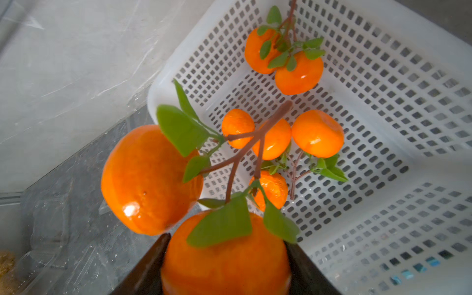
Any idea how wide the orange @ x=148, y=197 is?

5.0 centimeters

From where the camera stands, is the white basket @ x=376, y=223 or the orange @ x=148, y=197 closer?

The orange

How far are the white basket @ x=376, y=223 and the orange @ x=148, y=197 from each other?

26.0 centimeters

